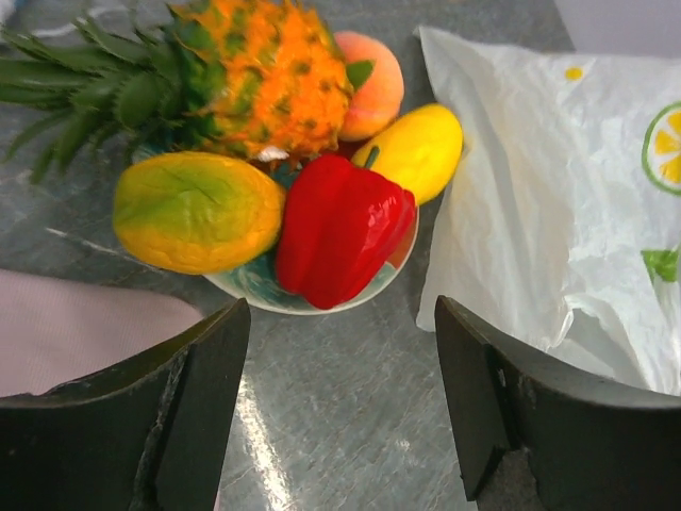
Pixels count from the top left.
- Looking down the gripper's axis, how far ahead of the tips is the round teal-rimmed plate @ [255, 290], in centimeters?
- About 6.7 cm
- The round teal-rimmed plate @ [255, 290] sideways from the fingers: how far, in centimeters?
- 5.4 cm to the left
